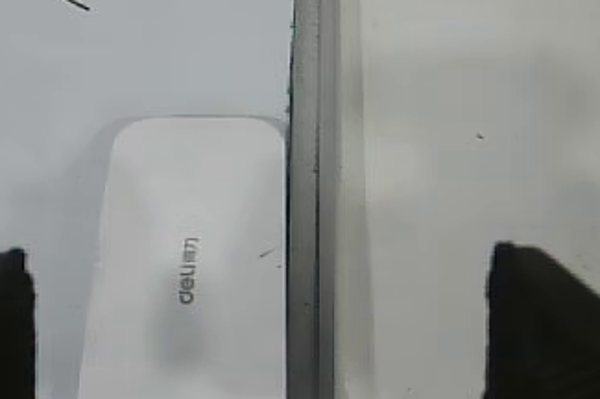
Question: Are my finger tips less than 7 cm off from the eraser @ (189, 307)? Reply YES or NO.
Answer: NO

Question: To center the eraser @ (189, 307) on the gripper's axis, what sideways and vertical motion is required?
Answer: 1.8 cm to the left and 9.2 cm down

